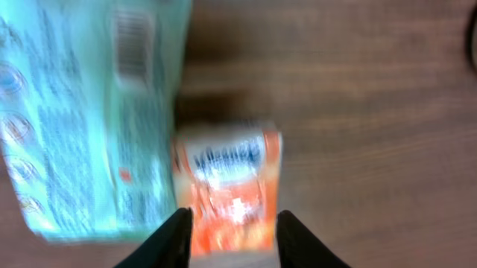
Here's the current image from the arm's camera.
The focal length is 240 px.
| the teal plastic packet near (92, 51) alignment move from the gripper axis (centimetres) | left 5.7 / up 6.1 |
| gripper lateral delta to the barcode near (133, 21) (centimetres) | left 4.0 |
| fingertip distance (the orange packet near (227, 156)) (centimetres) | 2.7 |
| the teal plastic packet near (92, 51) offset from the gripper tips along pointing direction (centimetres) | 2.6 |
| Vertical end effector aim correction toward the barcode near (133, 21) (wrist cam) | up |
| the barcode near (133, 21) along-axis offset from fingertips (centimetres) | 2.9 |
